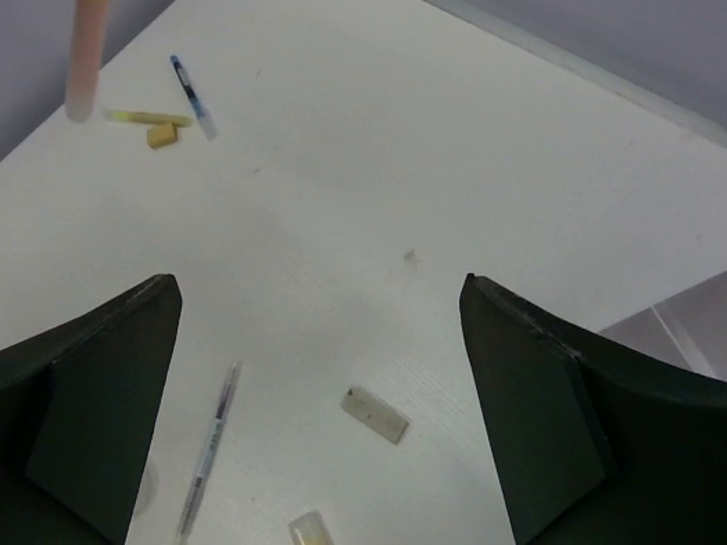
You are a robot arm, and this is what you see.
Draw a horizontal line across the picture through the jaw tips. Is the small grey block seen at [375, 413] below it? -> yes
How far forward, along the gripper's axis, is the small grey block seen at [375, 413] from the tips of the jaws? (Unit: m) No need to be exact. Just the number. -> 0.09
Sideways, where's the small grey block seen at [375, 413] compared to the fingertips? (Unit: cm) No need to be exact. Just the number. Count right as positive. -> 5
